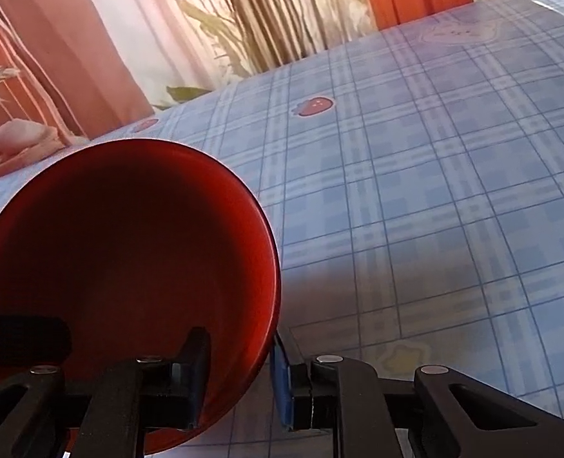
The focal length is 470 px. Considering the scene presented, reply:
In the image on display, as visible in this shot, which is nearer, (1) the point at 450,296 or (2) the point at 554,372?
(2) the point at 554,372

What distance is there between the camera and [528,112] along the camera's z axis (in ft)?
0.796

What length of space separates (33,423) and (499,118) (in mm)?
263

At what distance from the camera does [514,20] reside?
13.00 inches

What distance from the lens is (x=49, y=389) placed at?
0.077 meters

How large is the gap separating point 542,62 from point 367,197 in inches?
6.38

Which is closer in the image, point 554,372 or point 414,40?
point 554,372

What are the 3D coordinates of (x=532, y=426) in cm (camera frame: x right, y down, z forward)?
(4.2, 3.2, 6.7)

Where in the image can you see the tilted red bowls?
(129, 250)

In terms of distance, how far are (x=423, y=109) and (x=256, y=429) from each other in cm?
20.9

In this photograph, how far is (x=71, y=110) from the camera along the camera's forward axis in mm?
573

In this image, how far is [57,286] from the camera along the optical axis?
173mm

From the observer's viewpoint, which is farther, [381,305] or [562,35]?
[562,35]

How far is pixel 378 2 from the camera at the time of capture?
434 millimetres

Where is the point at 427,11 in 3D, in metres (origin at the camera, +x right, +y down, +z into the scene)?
(0.148, -0.213, 0.428)

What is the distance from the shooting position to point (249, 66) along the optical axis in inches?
20.34

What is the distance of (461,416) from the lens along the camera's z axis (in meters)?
0.071

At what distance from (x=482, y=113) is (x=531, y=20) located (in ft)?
0.457
